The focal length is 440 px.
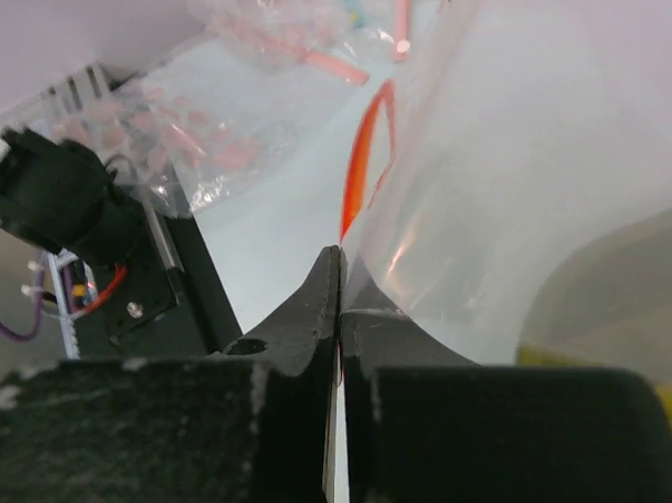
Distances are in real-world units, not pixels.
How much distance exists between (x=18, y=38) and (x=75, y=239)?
32.2 centimetres

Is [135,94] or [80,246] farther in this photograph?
[135,94]

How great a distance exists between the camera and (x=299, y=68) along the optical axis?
599 millimetres

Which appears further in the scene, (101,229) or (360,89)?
(360,89)

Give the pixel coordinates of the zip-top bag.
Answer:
[513, 178]

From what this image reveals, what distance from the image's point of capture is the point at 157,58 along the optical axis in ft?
1.998

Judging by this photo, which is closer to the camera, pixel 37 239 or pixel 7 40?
pixel 37 239

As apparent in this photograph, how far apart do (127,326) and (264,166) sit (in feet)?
0.771

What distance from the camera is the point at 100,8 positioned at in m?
0.535

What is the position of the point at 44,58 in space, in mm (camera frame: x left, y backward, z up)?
(364, -544, 241)

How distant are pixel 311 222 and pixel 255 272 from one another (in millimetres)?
81

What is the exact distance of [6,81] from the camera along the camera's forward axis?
1.778 feet

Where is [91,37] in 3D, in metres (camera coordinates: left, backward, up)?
(0.308, -0.552, 0.272)

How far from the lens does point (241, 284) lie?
0.457 meters

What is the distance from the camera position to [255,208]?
500 mm

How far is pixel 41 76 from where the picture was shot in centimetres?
55.5

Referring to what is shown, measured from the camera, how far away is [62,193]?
353mm

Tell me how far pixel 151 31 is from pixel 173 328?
41.1cm
